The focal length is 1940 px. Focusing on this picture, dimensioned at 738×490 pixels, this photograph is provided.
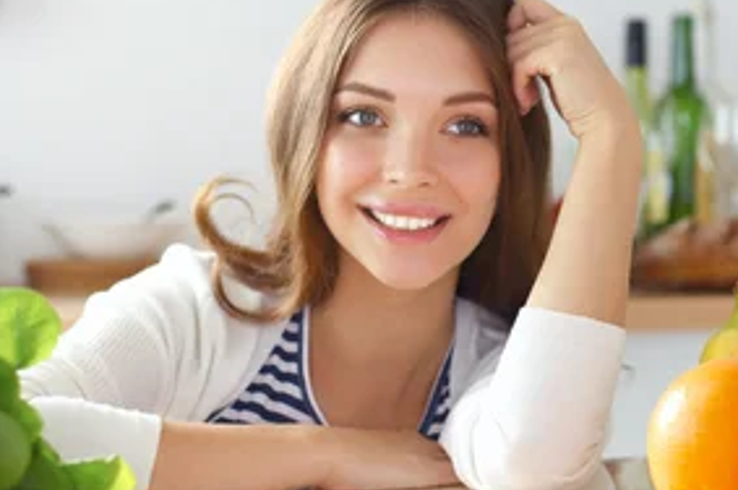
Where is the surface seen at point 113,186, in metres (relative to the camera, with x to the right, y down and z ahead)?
(-0.33, -0.08, 2.50)

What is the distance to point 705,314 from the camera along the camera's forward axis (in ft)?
7.03

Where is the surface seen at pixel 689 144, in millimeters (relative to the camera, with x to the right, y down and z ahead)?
(406, -127, 2439)

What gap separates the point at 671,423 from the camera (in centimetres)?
103

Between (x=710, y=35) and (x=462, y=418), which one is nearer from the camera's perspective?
(x=462, y=418)

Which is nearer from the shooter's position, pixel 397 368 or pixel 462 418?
pixel 462 418

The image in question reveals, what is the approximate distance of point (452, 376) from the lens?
147cm

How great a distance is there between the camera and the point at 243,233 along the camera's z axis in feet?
8.19

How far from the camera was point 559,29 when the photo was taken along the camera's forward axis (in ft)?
4.55

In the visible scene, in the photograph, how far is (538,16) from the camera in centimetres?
140

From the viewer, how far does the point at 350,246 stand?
4.52 ft

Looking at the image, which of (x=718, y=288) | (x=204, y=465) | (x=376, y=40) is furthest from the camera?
(x=718, y=288)

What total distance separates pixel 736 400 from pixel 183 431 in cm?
36

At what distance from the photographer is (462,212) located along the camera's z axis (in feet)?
4.44

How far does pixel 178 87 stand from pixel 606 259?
4.26 ft

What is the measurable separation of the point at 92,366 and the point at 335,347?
0.22 m

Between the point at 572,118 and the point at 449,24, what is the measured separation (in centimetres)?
11

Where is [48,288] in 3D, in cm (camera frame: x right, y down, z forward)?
(-37, 5, 227)

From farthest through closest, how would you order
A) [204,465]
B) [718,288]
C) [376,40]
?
[718,288] > [376,40] > [204,465]

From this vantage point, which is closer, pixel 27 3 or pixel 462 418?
pixel 462 418

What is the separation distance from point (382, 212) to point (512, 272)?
19 centimetres

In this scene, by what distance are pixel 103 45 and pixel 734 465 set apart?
63.7 inches

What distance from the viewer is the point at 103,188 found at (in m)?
2.50
